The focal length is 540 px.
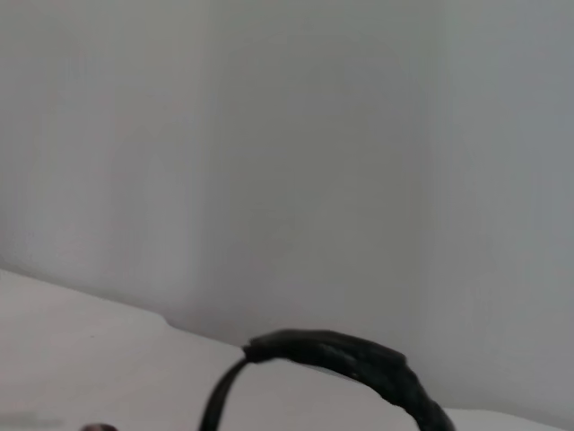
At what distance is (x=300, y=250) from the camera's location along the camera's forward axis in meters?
0.557

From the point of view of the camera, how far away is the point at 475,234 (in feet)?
1.519

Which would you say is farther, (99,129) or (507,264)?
(99,129)

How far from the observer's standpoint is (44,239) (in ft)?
2.540

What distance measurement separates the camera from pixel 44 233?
2.534ft

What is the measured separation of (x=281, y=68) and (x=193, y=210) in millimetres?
194

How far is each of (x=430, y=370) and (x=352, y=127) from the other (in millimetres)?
236

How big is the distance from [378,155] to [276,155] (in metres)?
0.111

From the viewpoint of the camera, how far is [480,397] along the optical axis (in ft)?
1.586

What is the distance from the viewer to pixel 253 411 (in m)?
0.444

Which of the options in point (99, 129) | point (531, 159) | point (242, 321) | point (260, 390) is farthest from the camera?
point (99, 129)

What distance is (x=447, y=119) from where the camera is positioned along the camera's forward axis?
1.510ft

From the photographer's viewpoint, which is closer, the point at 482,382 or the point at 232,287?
the point at 482,382

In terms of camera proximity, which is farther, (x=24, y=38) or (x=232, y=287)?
(x=24, y=38)

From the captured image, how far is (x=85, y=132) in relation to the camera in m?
0.696

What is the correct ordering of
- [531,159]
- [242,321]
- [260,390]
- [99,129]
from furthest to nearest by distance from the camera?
[99,129]
[242,321]
[260,390]
[531,159]

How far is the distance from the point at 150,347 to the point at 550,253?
388mm

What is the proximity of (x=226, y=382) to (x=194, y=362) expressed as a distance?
55 millimetres

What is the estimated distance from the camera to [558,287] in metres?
0.437

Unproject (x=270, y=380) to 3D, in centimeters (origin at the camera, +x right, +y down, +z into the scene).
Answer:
(-2.1, 15.0, 49.9)

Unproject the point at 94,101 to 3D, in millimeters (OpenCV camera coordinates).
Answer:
(-246, -142, 679)

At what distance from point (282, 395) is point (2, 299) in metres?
0.430

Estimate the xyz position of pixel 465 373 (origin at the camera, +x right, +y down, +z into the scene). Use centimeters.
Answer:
(15.3, 13.9, 48.7)
